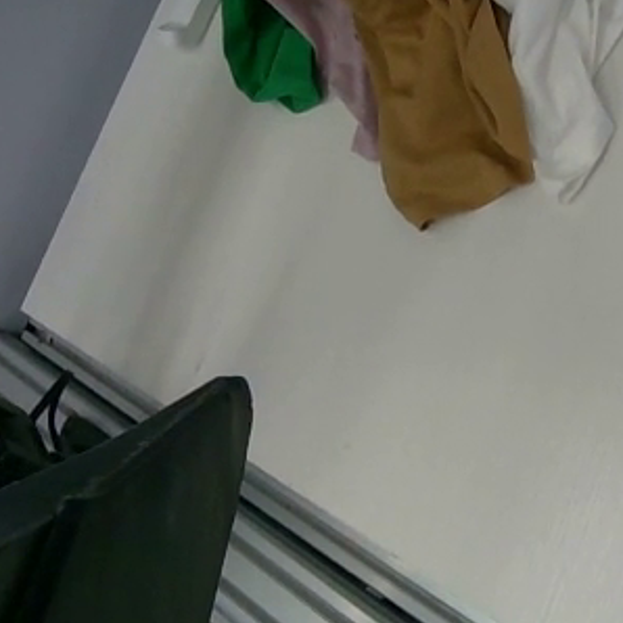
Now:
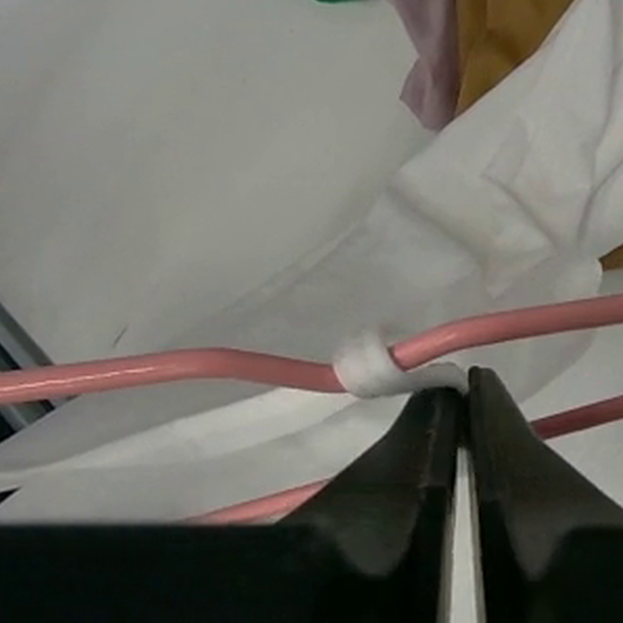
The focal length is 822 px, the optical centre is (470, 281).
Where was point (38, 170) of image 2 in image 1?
[135, 279]
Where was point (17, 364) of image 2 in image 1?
[135, 413]
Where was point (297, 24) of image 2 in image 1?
[286, 130]
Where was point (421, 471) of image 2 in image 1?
on the gripper
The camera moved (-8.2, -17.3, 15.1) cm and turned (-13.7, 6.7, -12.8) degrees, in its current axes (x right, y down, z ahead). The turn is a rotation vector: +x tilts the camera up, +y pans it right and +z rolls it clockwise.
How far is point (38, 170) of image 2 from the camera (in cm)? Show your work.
Match in image 1: (135, 279)
Lens distortion: small
Corrected for the turn = (135, 279) rotated by (13.7, -6.7, 12.8) degrees = (33, -21)
Parallax in y = -21 − 170 = -191 px
Pixels from centre = -21 − 281 = -302 px
Depth = (focal length × move down − pixels from centre × move ahead) / parallax = (822 × (-17.3) − (-302) × 15.1) / (-191) = (-14220.6 − (-4560.2)) / (-191) = -9660.4 / (-191) = 50.6 cm
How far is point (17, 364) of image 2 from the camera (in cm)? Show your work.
Match in image 1: (135, 413)
Lens distortion: small
Corrected for the turn = (135, 413) rotated by (13.7, -6.7, 12.8) degrees = (17, 125)
Parallax in y = 125 − 364 = -239 px
Pixels from centre = 125 − 281 = -156 px
Depth = (focal length × move down − pixels from centre × move ahead) / parallax = (822 × (-17.3) − (-156) × 15.1) / (-239) = (-14220.6 − (-2355.6)) / (-239) = -11865 / (-239) = 49.6 cm
